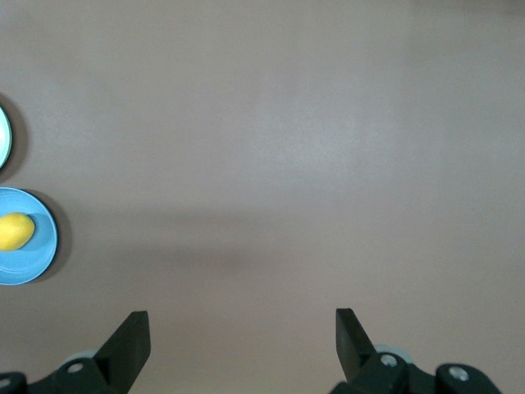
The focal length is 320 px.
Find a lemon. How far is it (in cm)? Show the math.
Location: (14, 231)
Endpoints: (17, 213), (17, 249)
Size in pixels = 249 − 213 = 36 px
True size ≈ 7.1 cm
Depth = focal length × true size ÷ size in pixels = 320 × 7.1 ÷ 36 = 63.1 cm
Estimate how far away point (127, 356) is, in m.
0.12
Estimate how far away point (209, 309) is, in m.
0.66
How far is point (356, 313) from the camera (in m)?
0.65
